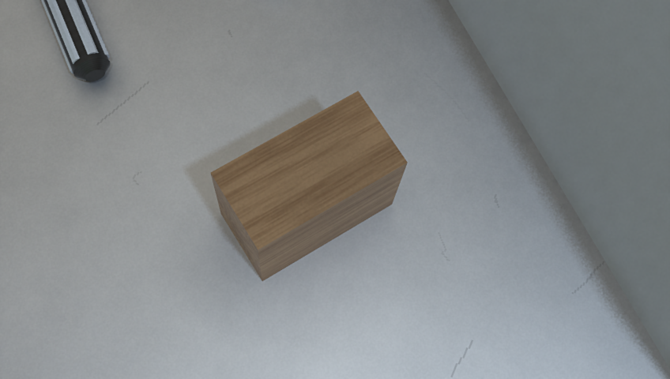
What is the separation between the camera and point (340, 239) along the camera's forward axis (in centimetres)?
29.4

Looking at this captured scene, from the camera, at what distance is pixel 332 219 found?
26.8cm

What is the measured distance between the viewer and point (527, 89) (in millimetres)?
297

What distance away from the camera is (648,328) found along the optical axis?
28.8 centimetres

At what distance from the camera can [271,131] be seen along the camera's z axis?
1.003 feet

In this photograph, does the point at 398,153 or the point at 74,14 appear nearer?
the point at 398,153

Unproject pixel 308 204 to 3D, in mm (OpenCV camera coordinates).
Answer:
(-8, 4, 254)

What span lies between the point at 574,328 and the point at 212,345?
121mm

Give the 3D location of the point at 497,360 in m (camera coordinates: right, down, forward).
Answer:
(0.054, 0.057, 0.284)

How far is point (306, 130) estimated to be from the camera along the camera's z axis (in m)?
0.261

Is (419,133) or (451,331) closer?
(451,331)

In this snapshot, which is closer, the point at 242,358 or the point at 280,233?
the point at 280,233

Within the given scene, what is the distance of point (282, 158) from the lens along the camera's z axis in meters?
0.258

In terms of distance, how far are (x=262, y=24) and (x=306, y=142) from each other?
78mm

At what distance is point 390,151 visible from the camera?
0.261 meters

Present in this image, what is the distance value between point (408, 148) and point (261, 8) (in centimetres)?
7.8

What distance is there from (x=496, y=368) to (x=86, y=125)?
6.49 inches
